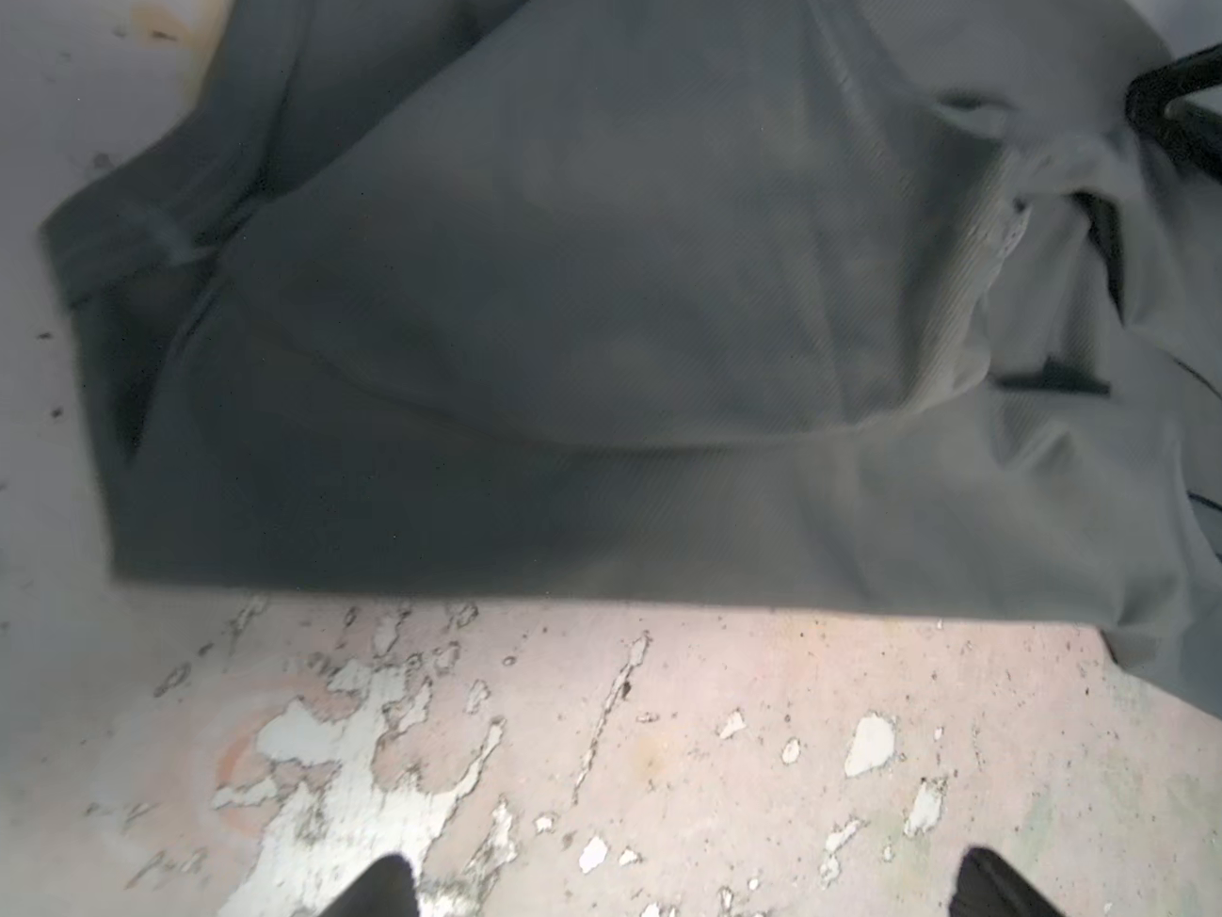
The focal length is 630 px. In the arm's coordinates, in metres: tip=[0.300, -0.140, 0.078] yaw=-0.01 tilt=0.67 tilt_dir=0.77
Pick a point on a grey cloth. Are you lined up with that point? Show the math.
Grey cloth: pixel (656, 253)
Spot straight below the gripper: (529, 727)
Error right in the picture ≈ 0.027 m
Error up in the picture ≈ 0.110 m
Picture right, in the arm's axes = (cos(yaw), sin(yaw)) = (cos(-0.01), sin(-0.01)) = (1.000, -0.010)
Picture up, in the arm's axes = (-sin(yaw), cos(yaw)) = (0.010, 1.000)
Move = error right * picture right + error up * picture up = 0.027 * (1.000, -0.010) + 0.110 * (0.010, 1.000) = (0.028, 0.110) m
Target = tip + move = (0.300, -0.140) + (0.028, 0.110) = (0.328, -0.030) m
Distance to move = sqrt(0.028^2 + 0.110^2) = 0.114 m
Lined up (within 0.02 m)? 0.114 >= 0.02, so no
